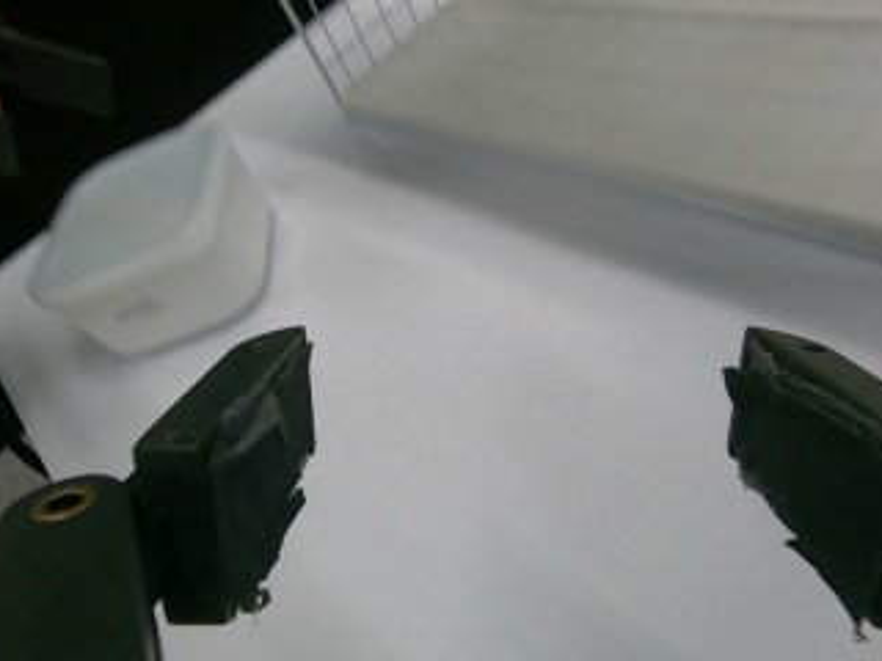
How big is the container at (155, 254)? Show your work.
True size: about 13.2 cm
Edges: (40, 304), (262, 193)
Apparent size = sqrt((262 - 40)^2 + (304 - 193)^2) = 248 px
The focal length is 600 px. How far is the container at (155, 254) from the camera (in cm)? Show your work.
Depth = focal length * true size / apparent size = 600 * 13.2 / 248 = 31.9 cm
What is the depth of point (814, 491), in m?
0.078
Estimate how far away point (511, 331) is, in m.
0.271
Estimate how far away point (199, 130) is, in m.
0.356
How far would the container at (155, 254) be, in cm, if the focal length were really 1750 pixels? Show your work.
Depth = focal length * true size / apparent size = 1750 * 13.2 / 248 = 93.1 cm
